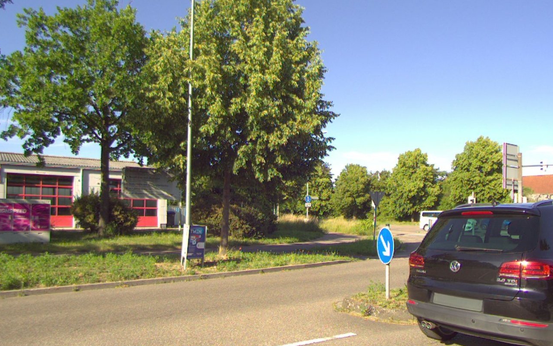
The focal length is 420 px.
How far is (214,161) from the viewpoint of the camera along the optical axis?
14.0 metres

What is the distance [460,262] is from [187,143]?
9.04 m

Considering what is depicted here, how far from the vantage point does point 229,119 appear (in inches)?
508

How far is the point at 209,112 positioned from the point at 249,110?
1203mm

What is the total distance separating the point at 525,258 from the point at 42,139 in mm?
21813

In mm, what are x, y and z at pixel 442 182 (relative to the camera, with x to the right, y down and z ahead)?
(28855, 1659, 74933)

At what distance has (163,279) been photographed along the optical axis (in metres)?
10.1

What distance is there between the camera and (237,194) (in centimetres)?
2345

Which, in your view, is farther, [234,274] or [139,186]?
[139,186]

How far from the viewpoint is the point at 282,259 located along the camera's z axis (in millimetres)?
13384

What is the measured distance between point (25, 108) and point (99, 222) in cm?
545

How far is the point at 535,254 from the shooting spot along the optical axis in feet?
12.9

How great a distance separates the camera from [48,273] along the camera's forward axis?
931 cm

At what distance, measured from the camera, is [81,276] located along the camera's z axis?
937cm

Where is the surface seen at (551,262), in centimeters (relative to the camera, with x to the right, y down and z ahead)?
(257, 81, 399)

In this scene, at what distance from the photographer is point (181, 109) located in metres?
13.4

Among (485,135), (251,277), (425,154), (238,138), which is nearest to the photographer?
(251,277)

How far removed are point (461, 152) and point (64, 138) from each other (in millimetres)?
58228

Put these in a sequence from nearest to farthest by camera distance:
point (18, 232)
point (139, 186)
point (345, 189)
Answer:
point (18, 232)
point (139, 186)
point (345, 189)

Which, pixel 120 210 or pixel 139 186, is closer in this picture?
pixel 120 210

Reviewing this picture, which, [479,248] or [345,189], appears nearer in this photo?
[479,248]

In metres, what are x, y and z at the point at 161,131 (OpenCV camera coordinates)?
(-3.40, -1.17, 12.61)

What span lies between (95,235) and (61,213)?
40.7 feet
